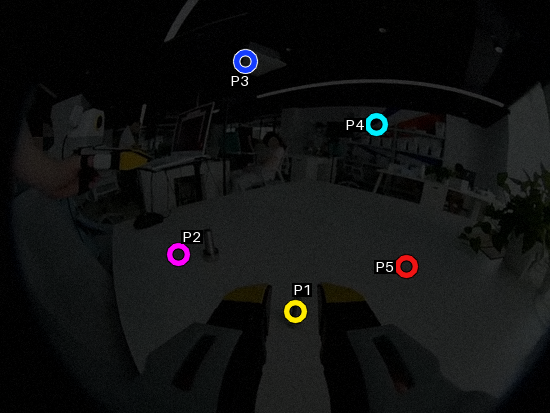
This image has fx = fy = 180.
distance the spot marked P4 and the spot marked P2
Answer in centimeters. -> 559.2
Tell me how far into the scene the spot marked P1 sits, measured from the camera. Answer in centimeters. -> 19.5
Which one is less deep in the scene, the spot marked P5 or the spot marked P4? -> spot marked P5
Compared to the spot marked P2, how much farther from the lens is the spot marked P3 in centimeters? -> 198.7
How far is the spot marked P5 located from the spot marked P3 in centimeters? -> 337.5
